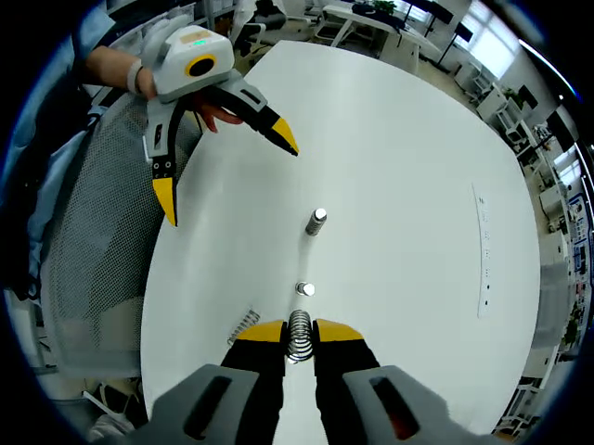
the spot at pixel column 274, row 336 camera distance ... 85 mm.
the spot at pixel column 300, row 285 depth ... 226 mm.
viewer distance to the spot at pixel column 421, row 282 ... 248 mm.
